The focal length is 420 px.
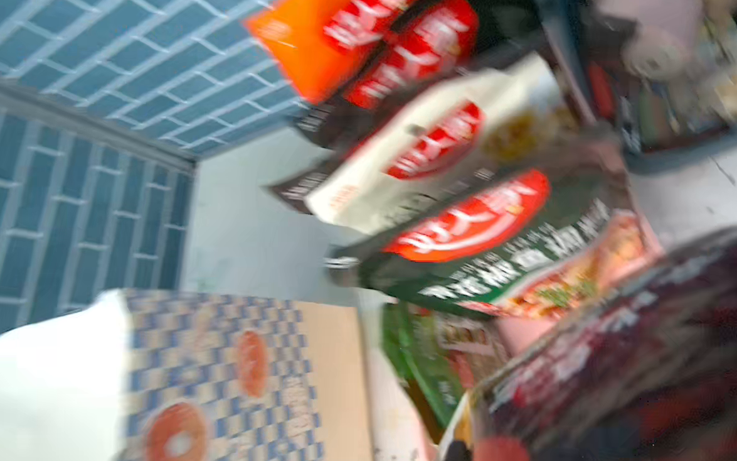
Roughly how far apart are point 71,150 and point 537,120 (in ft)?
2.594

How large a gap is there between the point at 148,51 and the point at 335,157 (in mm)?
501

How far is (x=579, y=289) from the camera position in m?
0.330

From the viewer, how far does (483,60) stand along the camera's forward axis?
0.799 feet

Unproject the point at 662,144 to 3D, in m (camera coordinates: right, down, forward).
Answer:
(0.269, -0.074, 0.339)

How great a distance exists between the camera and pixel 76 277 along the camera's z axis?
0.785 m

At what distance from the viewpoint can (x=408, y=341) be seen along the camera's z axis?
0.353 metres

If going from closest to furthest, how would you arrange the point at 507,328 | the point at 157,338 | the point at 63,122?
the point at 157,338
the point at 507,328
the point at 63,122

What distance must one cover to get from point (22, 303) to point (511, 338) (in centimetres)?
70.3

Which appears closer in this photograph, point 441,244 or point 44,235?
point 441,244

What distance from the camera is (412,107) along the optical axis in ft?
0.847

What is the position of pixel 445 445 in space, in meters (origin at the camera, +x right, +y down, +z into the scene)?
(0.017, 0.043, 0.092)

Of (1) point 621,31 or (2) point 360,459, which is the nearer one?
(1) point 621,31

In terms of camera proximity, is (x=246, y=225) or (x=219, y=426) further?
(x=246, y=225)

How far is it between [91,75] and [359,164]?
0.604 m

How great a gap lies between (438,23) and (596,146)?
0.460ft

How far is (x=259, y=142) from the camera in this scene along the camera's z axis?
795mm

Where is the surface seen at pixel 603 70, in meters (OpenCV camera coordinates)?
(0.239, -0.153, 0.384)

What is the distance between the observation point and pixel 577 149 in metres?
0.212

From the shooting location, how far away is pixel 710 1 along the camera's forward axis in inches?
12.79

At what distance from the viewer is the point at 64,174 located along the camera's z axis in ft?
2.612

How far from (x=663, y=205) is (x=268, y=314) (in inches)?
14.81

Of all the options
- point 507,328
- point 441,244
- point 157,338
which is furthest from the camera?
point 507,328
